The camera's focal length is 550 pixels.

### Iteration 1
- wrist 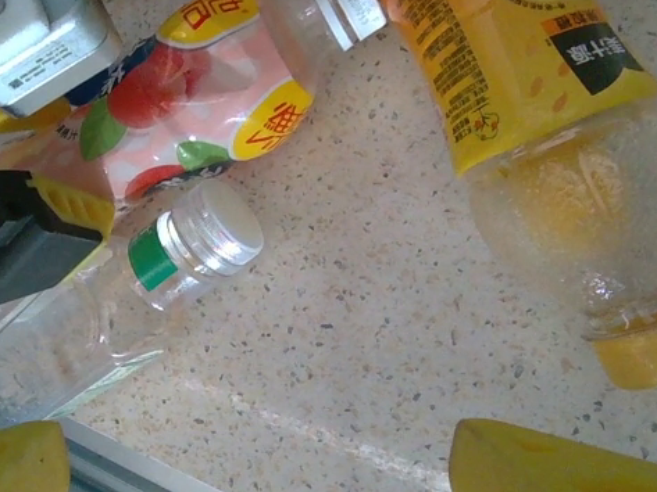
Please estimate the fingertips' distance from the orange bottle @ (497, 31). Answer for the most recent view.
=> 14.0 centimeters

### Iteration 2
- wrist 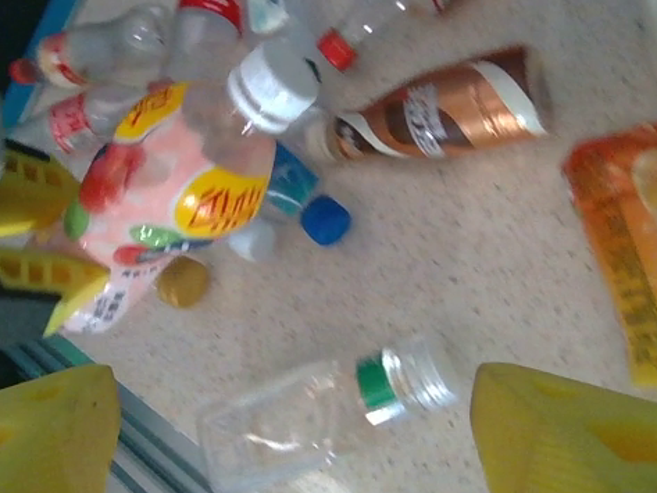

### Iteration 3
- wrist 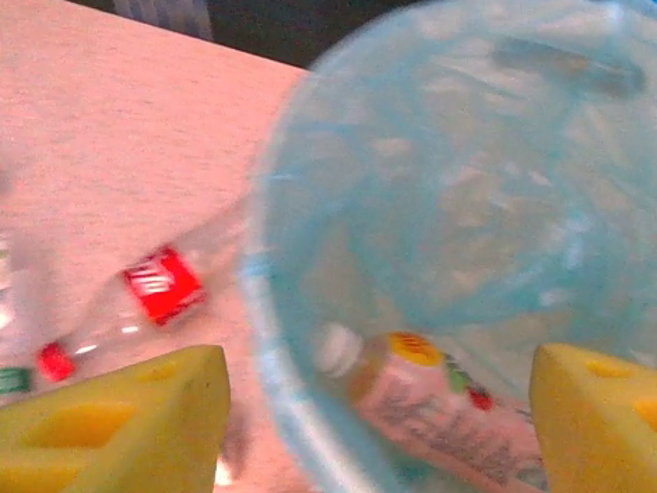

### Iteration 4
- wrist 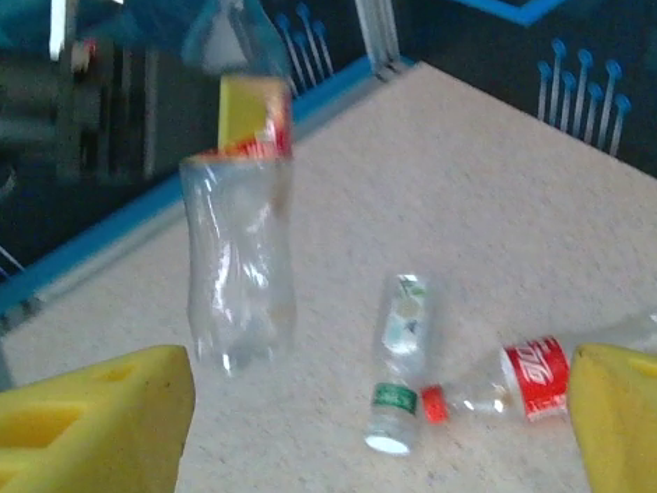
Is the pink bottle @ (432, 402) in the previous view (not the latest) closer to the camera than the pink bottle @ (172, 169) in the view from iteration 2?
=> nope
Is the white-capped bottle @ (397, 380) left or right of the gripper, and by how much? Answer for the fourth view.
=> right: 2.1 centimeters
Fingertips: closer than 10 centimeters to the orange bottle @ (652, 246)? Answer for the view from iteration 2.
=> nope
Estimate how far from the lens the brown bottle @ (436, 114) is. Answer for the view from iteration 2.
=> 32.9 centimeters
